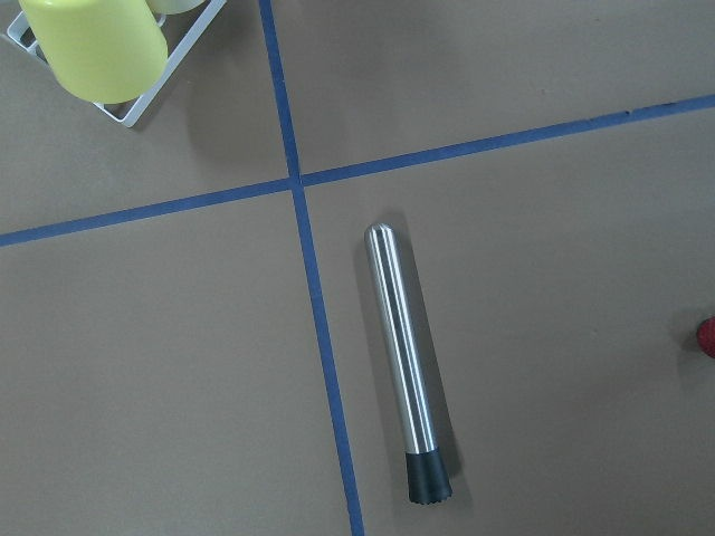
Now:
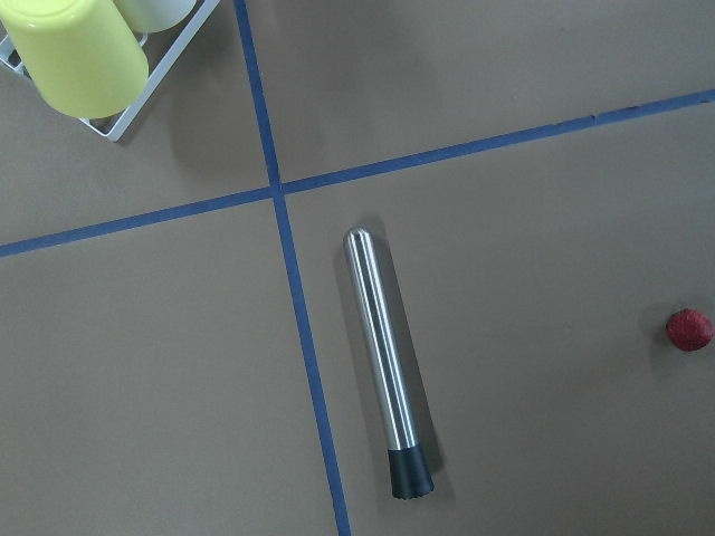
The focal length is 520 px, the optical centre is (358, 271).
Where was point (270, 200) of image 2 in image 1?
[289, 192]
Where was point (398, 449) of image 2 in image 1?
[416, 453]
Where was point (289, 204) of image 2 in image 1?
[309, 197]
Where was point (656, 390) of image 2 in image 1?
[684, 398]
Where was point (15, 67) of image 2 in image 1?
[27, 47]
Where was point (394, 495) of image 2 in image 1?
[412, 499]
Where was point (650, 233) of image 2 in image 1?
[684, 236]
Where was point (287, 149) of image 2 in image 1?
[308, 139]
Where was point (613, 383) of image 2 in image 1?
[640, 390]
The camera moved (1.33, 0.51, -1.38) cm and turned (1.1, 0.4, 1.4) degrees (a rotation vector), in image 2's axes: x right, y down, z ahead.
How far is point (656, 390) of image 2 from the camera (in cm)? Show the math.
Match in image 1: (684, 398)
Lens distortion: small
With the camera's turn undone = (684, 398) rotated by (-1.1, -0.4, -1.4) degrees = (684, 400)
Parallax in x = 684 - 656 = 28 px
Pixels from centre = 684 - 358 = 326 px
Depth = (focal length × move right - pixels from centre × move ahead) / parallax = (520 × 1.33 - 326 × (-1.38)) / 28 = (691.6 - (-449.88)) / 28 = 1141.48 / 28 = 40.8 cm
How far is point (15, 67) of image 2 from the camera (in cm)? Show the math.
Match in image 1: (27, 47)
Lens distortion: small
With the camera's turn undone = (27, 47) rotated by (-1.1, -0.4, -1.4) degrees = (19, 66)
Parallax in x = 19 - 15 = 4 px, too small to triangulate
Estimated depth ≈ 44.0 cm
